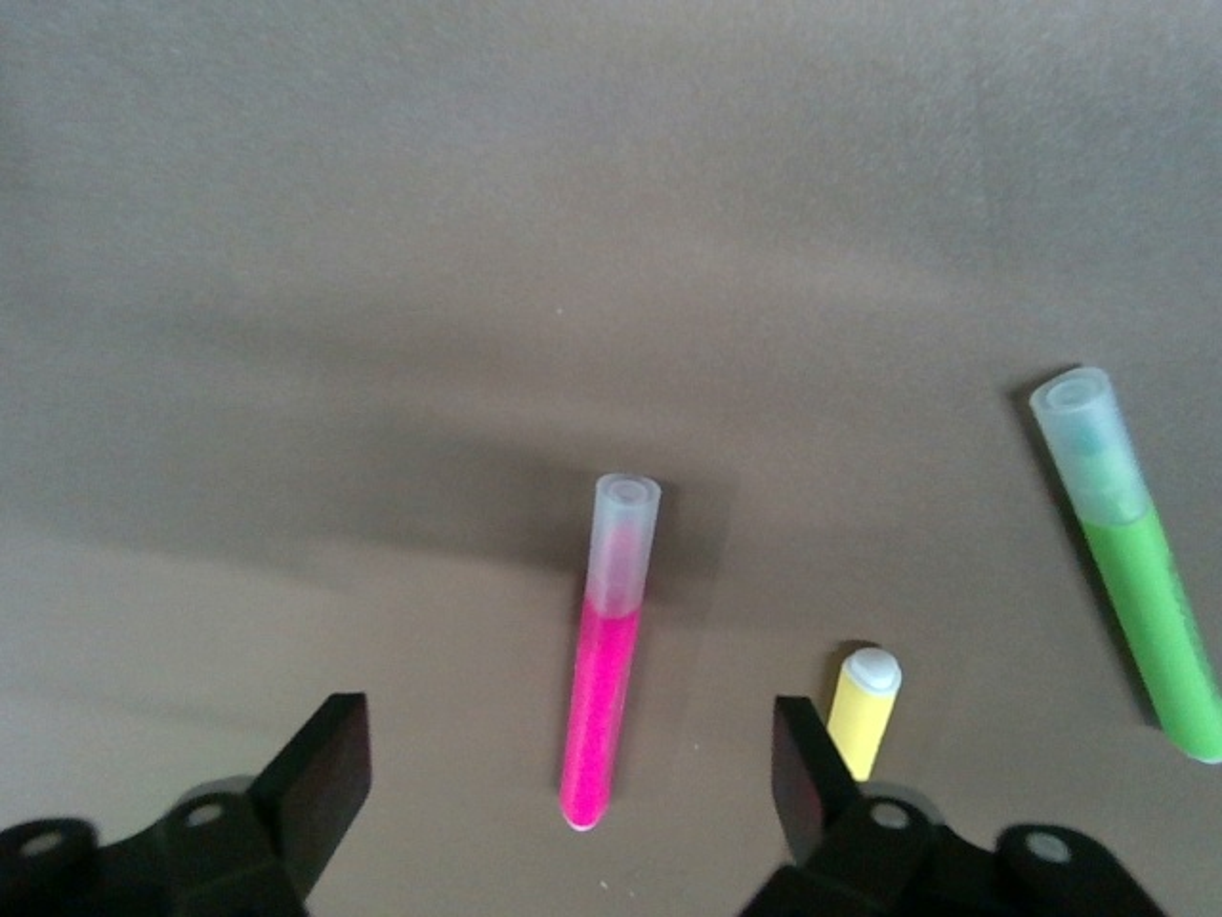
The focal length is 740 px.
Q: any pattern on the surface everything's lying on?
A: No, plain with soft shadows
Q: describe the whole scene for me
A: A pink tube-shaped item and a green one, both with translucent caps and resembling markers or test tubes, lie on a plain grey-brown surface. A yellow cylinder with a white end is partly hidden behind the right gripper finger. Two black gripper fingers reach in from the bottom corners, with the pink item between them.
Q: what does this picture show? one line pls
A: A black two-finger gripper over a grey-brown surface with pink, green and yellow marker-like cylinders lying on it.
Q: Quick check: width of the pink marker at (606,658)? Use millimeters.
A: 16 mm
